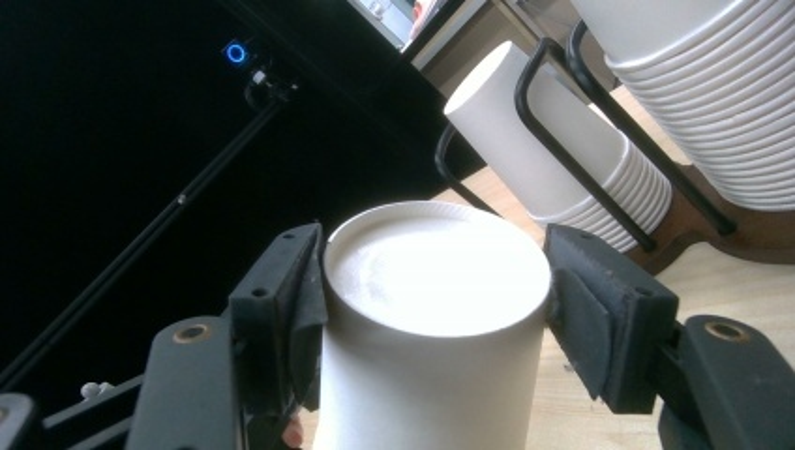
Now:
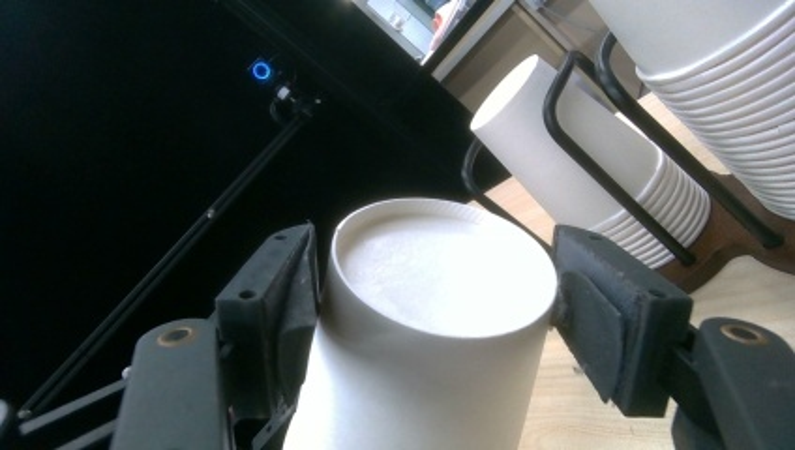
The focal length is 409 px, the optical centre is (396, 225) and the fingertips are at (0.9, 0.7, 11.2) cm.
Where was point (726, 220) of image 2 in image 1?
[686, 208]
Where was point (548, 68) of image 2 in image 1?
[520, 54]
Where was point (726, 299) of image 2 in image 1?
[683, 283]
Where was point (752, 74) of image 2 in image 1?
[713, 62]
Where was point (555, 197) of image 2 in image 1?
[527, 184]
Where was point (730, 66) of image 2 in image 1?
[693, 54]
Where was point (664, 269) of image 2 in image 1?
[628, 254]
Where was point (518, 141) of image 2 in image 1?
[490, 126]
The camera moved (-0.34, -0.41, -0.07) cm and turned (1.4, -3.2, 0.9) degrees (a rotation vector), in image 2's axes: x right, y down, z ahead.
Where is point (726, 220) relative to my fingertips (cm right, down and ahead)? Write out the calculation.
Match in image 1: (686, 208)
Lens distortion: small
Without the rotation = (686, 208) rotated by (-1.4, 3.2, -0.9) degrees = (721, 213)
Parallax in y = 213 - 220 = -7 px, too small to triangulate
Depth ~ 21.8 cm
Right of the camera ~ 17.8 cm
Down from the camera ~ -0.3 cm
Offset = (right, down, depth) - fingertips = (17.8, -0.3, 21.8) - (0.9, 0.7, 11.2) = (16.9, -1.0, 10.6) cm
Between the fingers? no
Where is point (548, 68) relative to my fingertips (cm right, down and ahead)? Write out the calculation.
Match in image 1: (520, 54)
Lens distortion: small
Without the rotation = (520, 54) rotated by (-1.4, 3.2, -0.9) degrees = (541, 60)
Parallax in y = 60 - 68 = -8 px, too small to triangulate
Depth ~ 21.6 cm
Right of the camera = (x - centre x) * depth / focal length = (548 - 396) * 21.6 / 409 = 8.0 cm
Down from the camera = (y - centre y) * depth / focal length = (68 - 225) * 21.6 / 409 = -8.3 cm
Offset = (right, down, depth) - fingertips = (8.0, -8.3, 21.6) - (0.9, 0.7, 11.2) = (7.1, -9.0, 10.4) cm
Between the fingers? no
